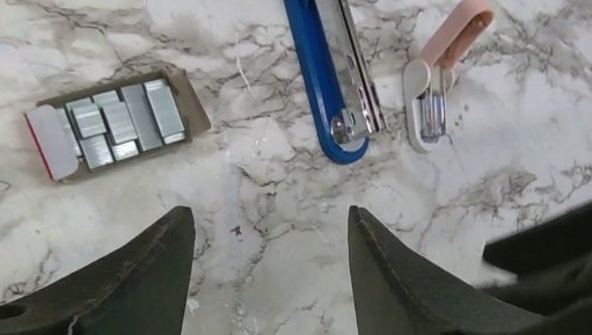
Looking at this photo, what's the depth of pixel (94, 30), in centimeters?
25.9 cm
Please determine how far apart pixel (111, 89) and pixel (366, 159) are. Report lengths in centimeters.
17.2 cm
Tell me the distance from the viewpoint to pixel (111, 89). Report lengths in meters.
0.254 m
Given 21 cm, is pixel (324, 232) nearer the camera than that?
no
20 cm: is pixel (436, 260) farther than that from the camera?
yes
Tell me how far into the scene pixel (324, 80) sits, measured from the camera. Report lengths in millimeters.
320 mm
